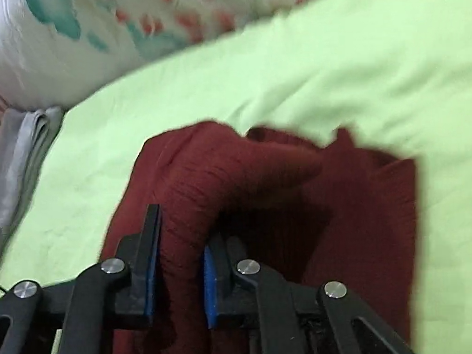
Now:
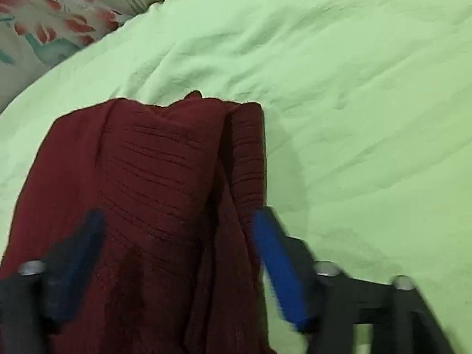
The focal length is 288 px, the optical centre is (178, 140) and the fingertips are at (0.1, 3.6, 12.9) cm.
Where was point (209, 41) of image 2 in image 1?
[356, 73]
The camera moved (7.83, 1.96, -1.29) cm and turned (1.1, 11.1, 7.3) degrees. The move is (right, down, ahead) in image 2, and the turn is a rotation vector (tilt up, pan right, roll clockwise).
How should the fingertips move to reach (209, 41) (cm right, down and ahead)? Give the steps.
Match in image 1: (356, 73)
Lens distortion: too large to triangulate
Depth by eye: about 25.4 cm
Right of the camera: about 2.9 cm
Down from the camera: about -9.2 cm
Offset = (right, down, depth) - fingertips = (2.9, -9.2, 25.4) - (0.1, 3.6, 12.9) = (2.8, -12.8, 12.5) cm
Would closing now pinch that exact spot? no
